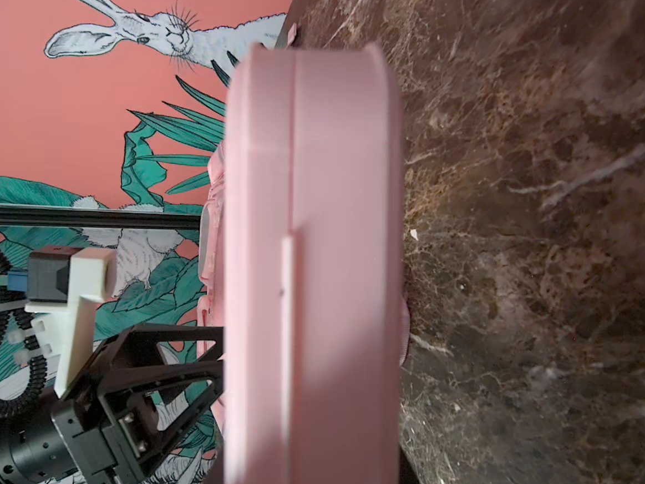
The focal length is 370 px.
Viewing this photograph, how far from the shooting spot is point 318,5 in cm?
37.5

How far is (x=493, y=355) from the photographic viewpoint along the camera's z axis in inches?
7.50

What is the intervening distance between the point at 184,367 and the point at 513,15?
0.875 feet

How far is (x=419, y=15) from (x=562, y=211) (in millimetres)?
152

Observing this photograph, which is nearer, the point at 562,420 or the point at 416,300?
the point at 562,420

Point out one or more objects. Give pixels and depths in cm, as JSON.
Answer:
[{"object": "flat pink pencil case", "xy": [308, 237], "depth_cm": 5.5}]

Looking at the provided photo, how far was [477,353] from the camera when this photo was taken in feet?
0.653

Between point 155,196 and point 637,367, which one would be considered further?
point 155,196

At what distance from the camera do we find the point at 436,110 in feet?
0.742

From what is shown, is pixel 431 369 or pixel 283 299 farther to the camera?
pixel 431 369

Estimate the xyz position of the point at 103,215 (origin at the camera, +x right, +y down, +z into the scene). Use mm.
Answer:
(-531, -59, 878)

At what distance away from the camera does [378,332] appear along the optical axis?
0.185ft

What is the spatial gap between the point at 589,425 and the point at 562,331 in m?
0.034

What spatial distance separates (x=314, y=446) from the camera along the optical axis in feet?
0.185

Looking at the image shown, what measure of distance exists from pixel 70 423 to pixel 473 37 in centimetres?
30.8

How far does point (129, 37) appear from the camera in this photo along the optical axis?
49.3 cm

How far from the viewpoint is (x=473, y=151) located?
202 millimetres

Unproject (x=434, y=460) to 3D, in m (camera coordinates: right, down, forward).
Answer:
(0.065, 0.121, 0.225)
